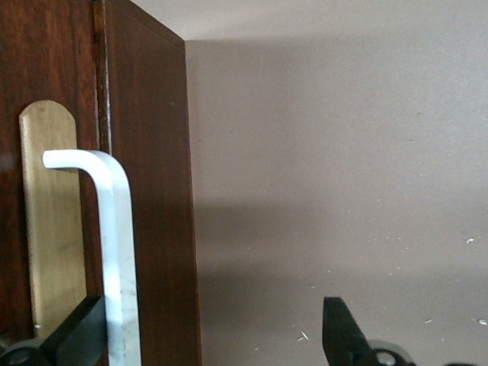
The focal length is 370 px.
> Work out how far left or right the handle is from the claw.
1: left: 39 mm
2: right: 39 mm
1
> Please tell me how far I should go up or down in the gripper frame to center on the handle.
1: down: 64 mm
2: up: 64 mm
2
